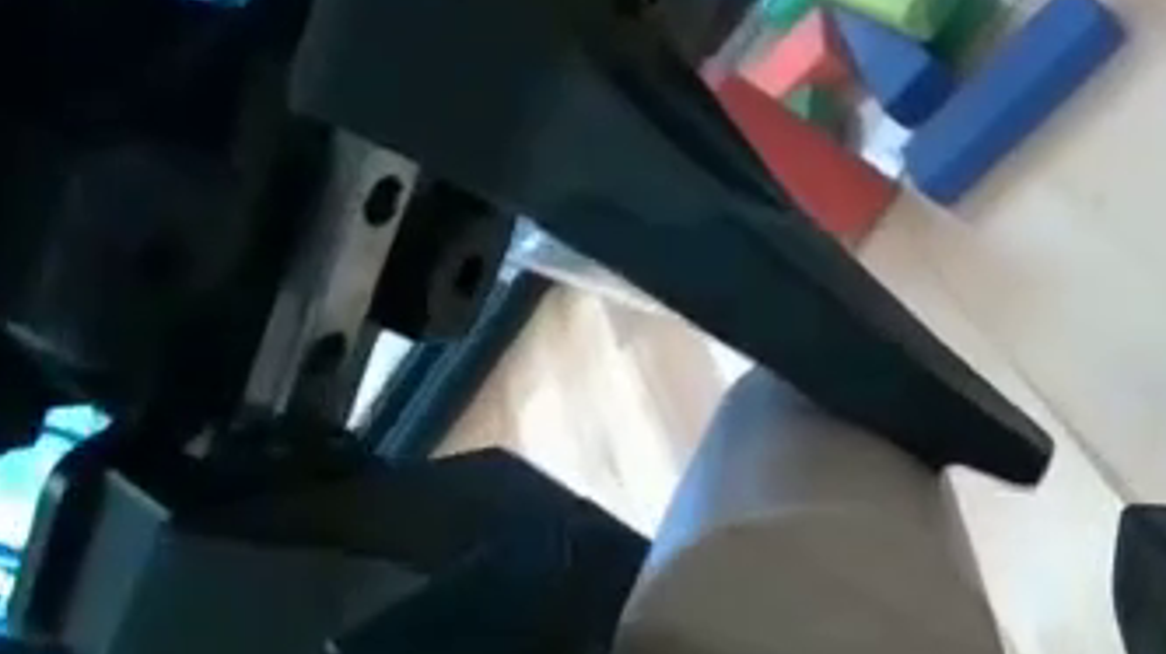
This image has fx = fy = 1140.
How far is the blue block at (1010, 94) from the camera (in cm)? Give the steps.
Real size: about 7.4 cm
Edges: (919, 186), (1100, 5)
Size in the image = sqrt((1100 - 919)^2 + (186 - 5)^2) = 256 px
Distance from the camera = focal length * real size / size in the image = 1140 * 7.4 / 256 = 33.0 cm
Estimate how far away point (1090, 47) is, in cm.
33.2
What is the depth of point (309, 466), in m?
0.139
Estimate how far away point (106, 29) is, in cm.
11.6
